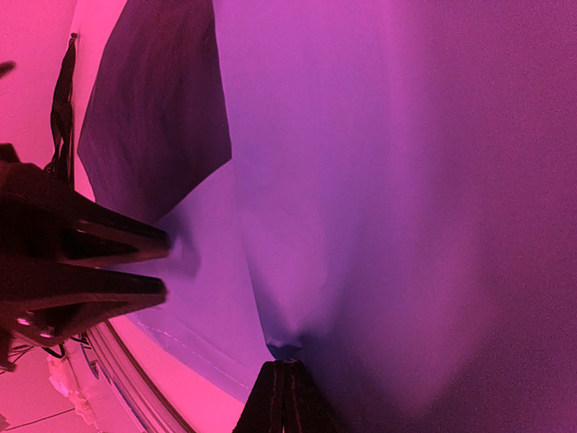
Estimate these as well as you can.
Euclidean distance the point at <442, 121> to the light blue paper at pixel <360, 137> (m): 0.03
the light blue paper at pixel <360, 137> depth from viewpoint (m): 0.10
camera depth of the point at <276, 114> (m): 0.12
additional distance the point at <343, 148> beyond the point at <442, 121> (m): 0.02
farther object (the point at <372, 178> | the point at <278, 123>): point at <278, 123>
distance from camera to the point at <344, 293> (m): 0.11
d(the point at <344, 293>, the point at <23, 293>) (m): 0.12
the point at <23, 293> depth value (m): 0.08
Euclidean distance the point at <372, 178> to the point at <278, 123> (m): 0.04
